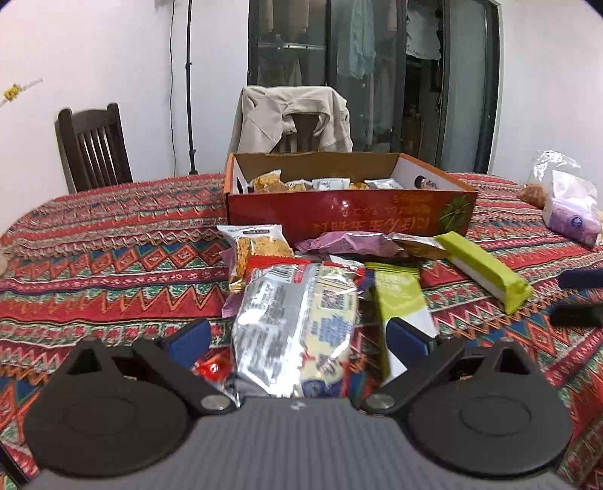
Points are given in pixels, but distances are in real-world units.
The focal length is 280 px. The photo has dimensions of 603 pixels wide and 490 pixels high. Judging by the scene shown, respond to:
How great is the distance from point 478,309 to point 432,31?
10.578ft

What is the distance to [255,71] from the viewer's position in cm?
159.1

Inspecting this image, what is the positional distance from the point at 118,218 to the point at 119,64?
91.0 centimetres

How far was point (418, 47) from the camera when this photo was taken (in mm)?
2162

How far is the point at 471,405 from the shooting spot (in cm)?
4.8

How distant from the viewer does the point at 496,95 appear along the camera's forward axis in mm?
1886

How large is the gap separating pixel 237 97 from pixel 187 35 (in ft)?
1.78

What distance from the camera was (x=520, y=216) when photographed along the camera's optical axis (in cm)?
44.2

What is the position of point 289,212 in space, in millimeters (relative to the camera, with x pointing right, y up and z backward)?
(-10, 38, -280)

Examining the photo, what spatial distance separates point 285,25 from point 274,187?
1.94 m

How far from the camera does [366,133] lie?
234.2cm

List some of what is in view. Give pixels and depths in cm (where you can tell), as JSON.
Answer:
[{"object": "green bar", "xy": [486, 268], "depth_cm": 24.4}, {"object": "red cardboard box", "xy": [351, 213], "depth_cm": 29.4}, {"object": "purple pack", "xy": [569, 211]}, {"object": "green packet", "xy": [400, 298], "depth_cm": 20.8}, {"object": "beige jacket", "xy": [263, 120], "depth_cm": 111.1}, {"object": "patterned red tablecloth", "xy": [113, 264], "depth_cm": 27.0}]

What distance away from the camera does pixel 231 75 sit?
1.49 metres

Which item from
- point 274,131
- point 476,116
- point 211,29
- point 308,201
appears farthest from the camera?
point 476,116

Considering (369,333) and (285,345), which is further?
(369,333)

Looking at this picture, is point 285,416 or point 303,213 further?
point 303,213

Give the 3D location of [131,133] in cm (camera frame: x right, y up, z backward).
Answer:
(-73.7, 51.8, -99.8)

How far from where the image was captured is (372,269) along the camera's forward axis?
237mm
